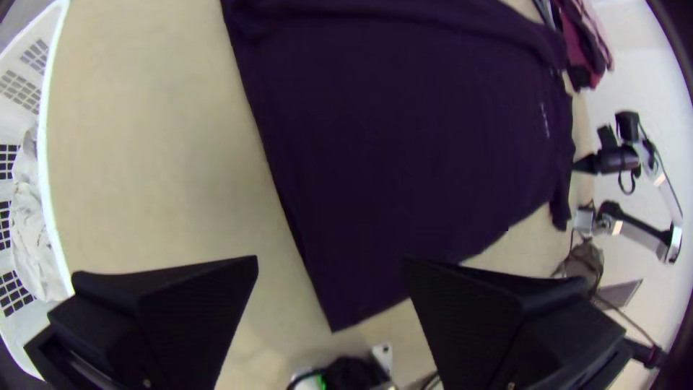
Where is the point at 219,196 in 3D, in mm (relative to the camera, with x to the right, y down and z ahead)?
(-86, -2, 182)

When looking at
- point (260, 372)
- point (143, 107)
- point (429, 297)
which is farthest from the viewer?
point (260, 372)

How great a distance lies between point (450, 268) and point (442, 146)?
7.69 inches

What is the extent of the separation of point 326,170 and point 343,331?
0.523ft

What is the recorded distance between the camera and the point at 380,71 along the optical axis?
20.6 cm

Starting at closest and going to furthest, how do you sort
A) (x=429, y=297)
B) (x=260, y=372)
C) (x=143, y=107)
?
(x=429, y=297), (x=143, y=107), (x=260, y=372)

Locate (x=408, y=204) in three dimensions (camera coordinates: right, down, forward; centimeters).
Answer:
(7.6, 0.4, 23.0)

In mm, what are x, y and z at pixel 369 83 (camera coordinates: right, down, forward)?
(36, -104, 205)

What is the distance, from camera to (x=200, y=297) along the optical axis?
0.204 feet

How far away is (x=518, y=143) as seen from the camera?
0.923ft

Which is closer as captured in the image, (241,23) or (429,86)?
(241,23)

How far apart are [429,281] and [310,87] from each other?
17.0cm

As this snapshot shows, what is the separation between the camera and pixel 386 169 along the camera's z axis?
0.219 metres

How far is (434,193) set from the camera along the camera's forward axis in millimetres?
239

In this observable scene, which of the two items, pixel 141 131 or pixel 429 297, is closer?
pixel 429 297

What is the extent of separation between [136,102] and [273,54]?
0.124m

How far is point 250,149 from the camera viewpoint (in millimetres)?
185

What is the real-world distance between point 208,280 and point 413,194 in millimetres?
204

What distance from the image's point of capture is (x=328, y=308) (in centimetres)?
21.7

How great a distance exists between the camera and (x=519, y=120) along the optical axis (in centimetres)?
28.1

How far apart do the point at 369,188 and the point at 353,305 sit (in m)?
0.113

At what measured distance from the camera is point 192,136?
0.559 ft

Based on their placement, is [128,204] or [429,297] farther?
[128,204]
